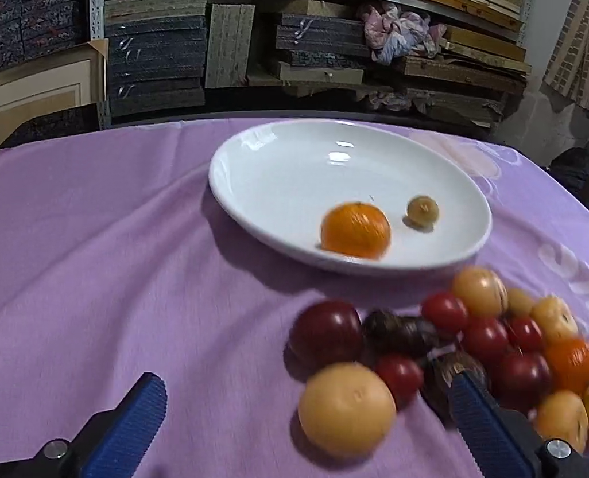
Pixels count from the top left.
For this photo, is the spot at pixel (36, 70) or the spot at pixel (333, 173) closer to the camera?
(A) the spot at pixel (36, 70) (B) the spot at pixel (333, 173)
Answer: (B) the spot at pixel (333, 173)
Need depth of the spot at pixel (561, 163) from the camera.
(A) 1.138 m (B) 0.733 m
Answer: (A) 1.138 m
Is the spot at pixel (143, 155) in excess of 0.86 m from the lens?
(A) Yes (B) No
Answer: (B) No
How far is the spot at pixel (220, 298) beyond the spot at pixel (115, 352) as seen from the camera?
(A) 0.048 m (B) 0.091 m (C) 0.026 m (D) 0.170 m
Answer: (A) 0.048 m
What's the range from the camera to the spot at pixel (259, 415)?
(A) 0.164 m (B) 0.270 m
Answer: (A) 0.164 m
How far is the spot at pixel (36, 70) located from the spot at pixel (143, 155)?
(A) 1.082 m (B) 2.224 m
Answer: (A) 1.082 m
